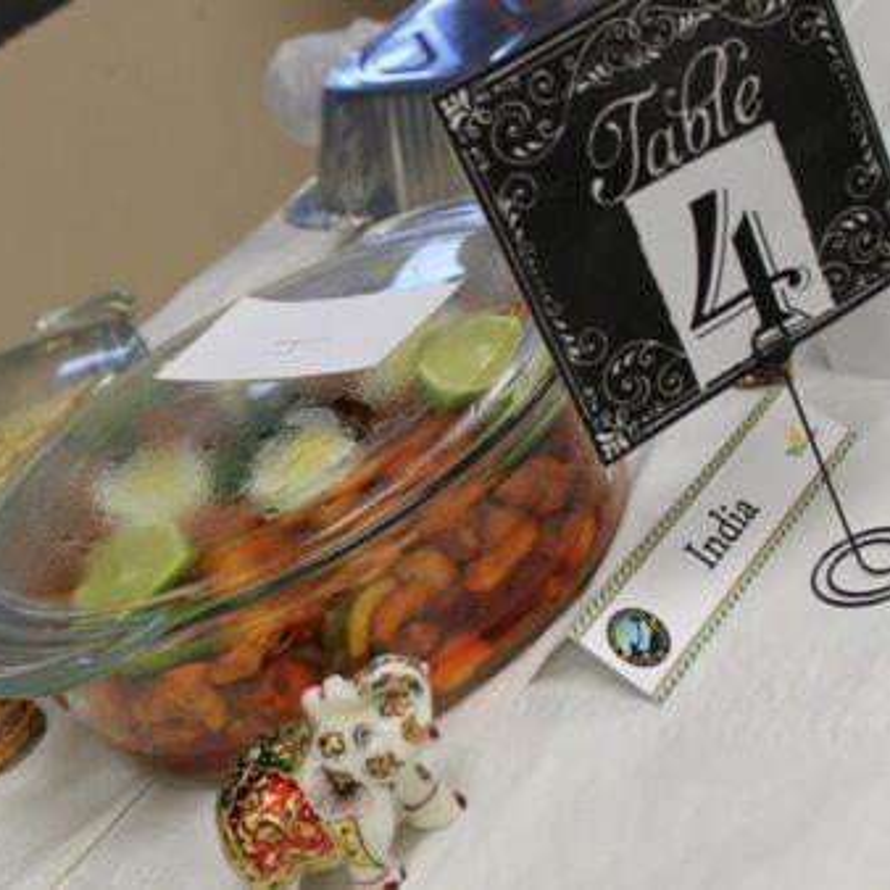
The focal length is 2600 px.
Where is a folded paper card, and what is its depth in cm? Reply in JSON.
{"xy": [709, 546], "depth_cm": 99.5}
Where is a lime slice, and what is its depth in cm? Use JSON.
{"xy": [135, 564], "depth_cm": 97.9}
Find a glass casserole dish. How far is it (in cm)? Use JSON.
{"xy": [293, 520], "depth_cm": 96.9}
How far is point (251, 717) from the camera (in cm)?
98.7
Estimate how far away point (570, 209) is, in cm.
92.5
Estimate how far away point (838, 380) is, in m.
1.075
